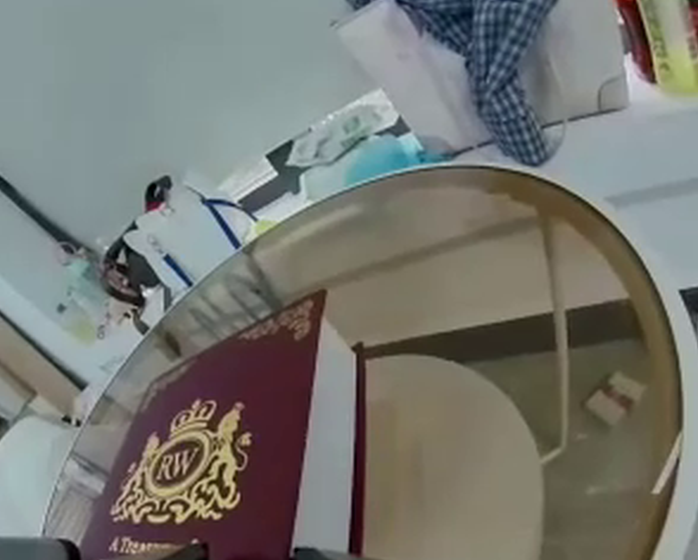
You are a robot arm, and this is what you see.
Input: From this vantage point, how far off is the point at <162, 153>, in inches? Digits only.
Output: 32.0
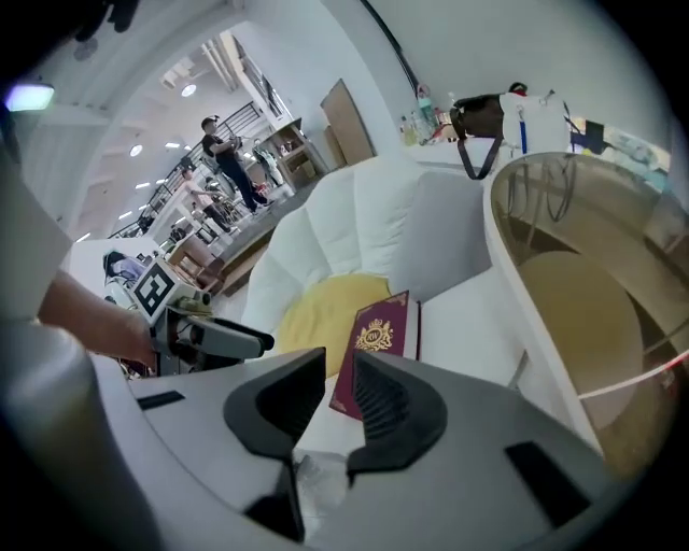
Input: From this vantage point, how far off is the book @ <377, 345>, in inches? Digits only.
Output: 10.5
